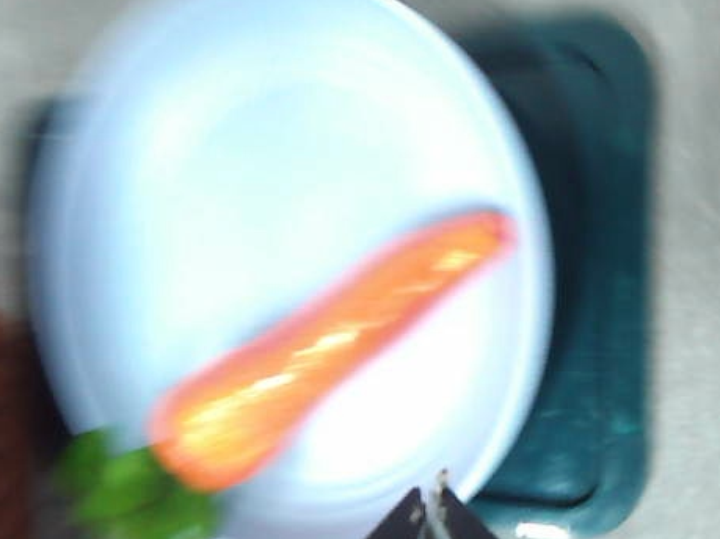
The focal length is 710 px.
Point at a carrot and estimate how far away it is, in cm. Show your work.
Location: (231, 417)
Edge pixels: (161, 464), (512, 233)
Size in pixels = sqrt((512 - 161)^2 + (464 - 233)^2) = 420 px
True size: about 13.9 cm
Depth = focal length * true size / size in pixels = 710 * 13.9 / 420 = 23.5 cm
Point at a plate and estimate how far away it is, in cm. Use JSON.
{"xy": [254, 140], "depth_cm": 25.7}
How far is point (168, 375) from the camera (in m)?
0.28
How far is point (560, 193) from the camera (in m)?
0.22
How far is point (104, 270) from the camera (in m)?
0.28
